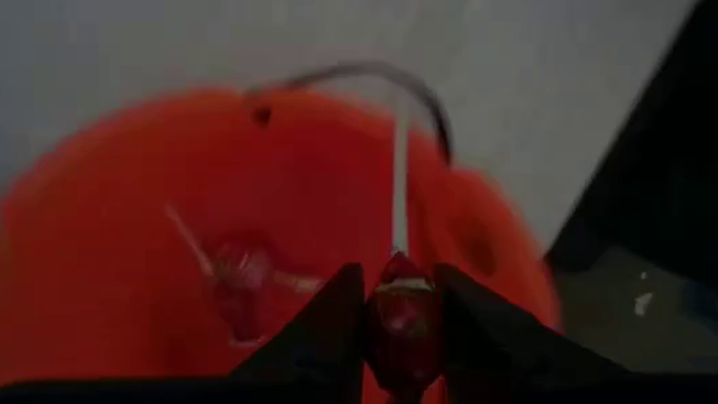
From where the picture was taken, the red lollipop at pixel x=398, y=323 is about 8 cm away.
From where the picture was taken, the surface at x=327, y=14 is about 24 cm away.
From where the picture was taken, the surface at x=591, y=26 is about 27 cm away.
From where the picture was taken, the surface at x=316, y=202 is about 24 cm away.
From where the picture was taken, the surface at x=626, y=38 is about 27 cm away.
